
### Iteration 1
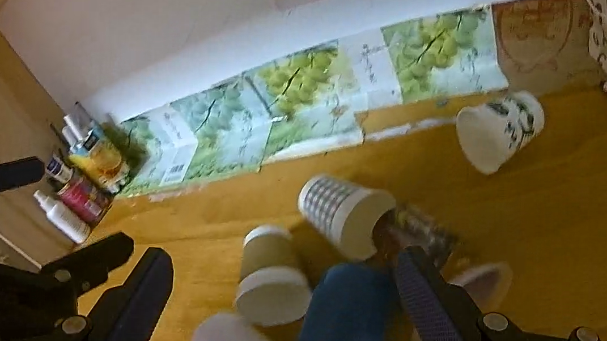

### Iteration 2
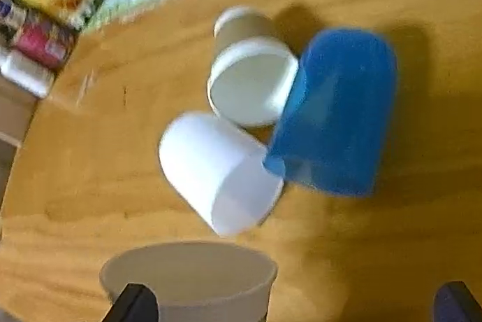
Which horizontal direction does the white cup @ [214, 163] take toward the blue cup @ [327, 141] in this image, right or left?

Right

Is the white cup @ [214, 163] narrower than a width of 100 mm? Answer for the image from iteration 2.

Yes

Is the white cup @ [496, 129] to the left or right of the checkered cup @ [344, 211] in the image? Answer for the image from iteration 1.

Right

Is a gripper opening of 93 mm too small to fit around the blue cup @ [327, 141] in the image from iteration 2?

No

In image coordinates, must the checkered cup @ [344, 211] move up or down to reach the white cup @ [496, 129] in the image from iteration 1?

Up

